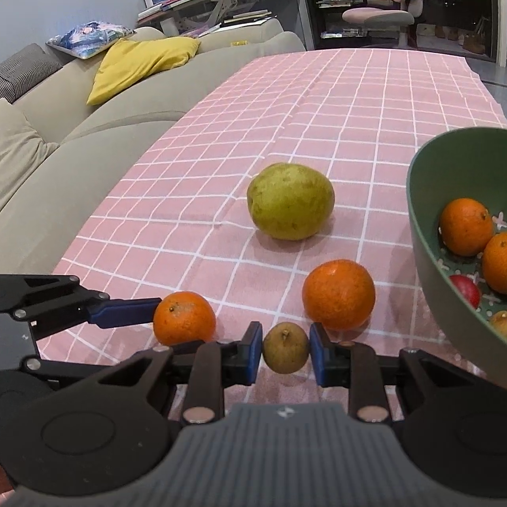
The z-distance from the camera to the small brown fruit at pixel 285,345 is 12 centimetres.
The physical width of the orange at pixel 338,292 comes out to 4 centimetres.
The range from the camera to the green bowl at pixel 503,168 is 19 centimetres.
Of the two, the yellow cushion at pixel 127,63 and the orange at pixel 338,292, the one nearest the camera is the orange.
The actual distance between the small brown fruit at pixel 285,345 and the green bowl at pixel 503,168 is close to 22 centimetres.
